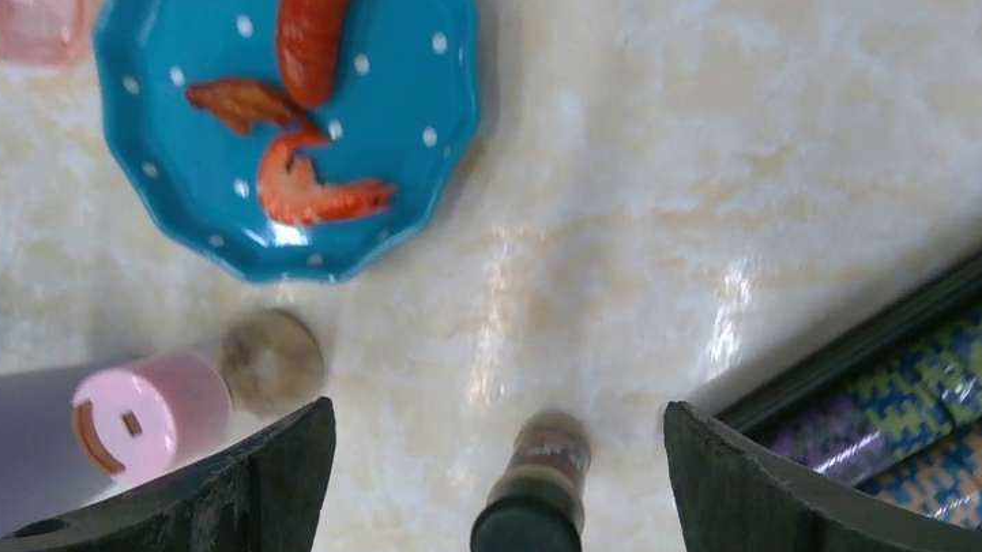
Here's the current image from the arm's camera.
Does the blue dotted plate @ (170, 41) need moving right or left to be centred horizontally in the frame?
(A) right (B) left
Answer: A
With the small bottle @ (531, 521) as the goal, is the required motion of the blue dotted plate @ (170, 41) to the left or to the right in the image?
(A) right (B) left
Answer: A
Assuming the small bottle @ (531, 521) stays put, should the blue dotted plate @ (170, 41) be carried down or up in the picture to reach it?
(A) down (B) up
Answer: A
